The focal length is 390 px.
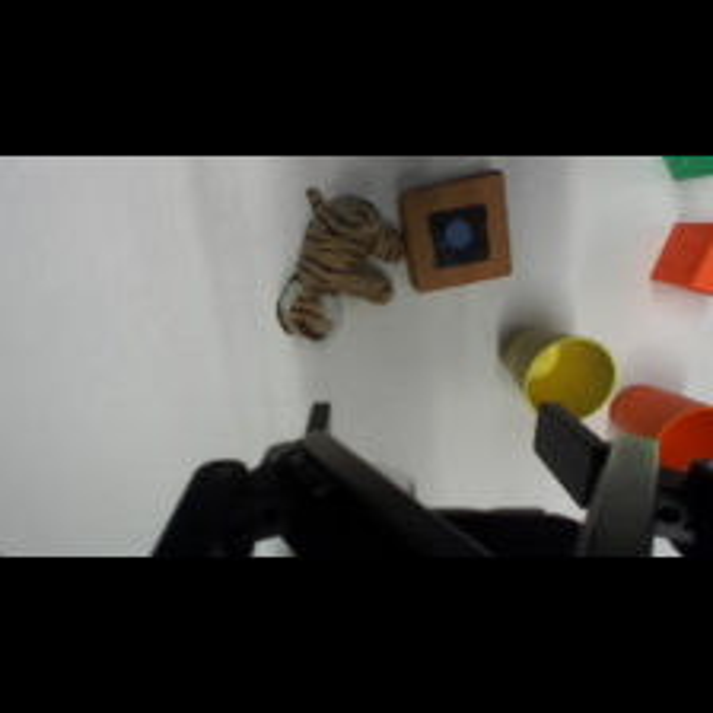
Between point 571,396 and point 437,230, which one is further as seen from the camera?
point 571,396

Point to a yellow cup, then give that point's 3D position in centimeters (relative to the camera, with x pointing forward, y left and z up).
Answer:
(564, 370), at (39.1, -21.0, -1.0)

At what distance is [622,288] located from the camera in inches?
15.35

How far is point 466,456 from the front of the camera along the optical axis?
0.443 metres

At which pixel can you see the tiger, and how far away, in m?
[338, 265], 0.328 m

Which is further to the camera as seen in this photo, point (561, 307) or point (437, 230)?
point (561, 307)

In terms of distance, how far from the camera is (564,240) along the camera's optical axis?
0.377 metres

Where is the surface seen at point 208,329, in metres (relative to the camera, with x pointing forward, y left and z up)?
(0.401, 0.156, 0.033)

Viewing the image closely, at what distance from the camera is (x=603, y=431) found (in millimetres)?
434

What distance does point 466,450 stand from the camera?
441 millimetres

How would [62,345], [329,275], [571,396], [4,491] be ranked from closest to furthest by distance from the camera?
[329,275] → [571,396] → [62,345] → [4,491]

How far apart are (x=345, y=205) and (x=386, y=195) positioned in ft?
0.216

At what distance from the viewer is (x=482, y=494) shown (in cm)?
45.8

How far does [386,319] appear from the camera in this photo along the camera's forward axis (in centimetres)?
39.9

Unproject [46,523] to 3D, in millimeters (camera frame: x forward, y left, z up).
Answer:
(467, 378, -198)

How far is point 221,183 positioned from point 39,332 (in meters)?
0.249

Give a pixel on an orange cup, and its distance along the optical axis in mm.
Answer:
(660, 421), 358 mm

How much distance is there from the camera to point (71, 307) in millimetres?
394

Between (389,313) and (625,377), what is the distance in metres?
0.266

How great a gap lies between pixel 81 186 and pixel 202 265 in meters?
0.128
